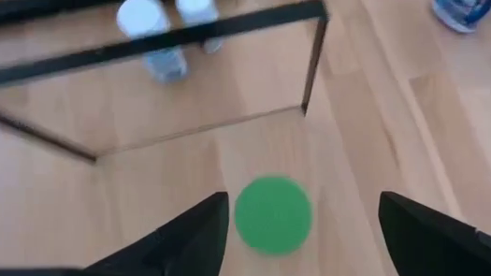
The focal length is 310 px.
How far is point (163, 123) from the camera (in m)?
0.34
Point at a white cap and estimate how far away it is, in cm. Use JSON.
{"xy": [143, 20], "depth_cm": 28.0}
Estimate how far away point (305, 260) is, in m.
0.26
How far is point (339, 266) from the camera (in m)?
0.26
